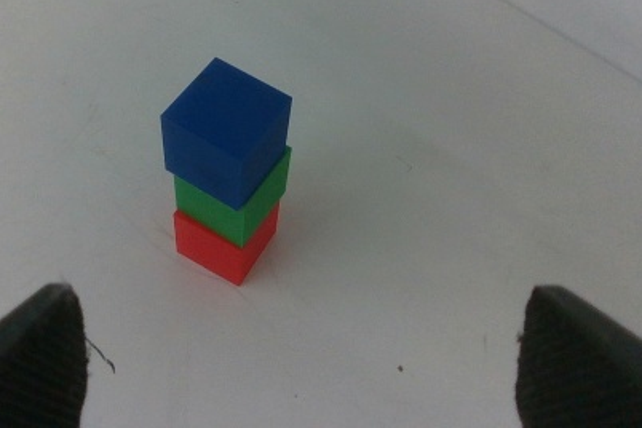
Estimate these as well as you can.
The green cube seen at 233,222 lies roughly 12 inches from the fingertips.
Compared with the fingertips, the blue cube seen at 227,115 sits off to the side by 1 inch left.
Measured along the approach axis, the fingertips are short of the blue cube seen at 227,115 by 10 inches.
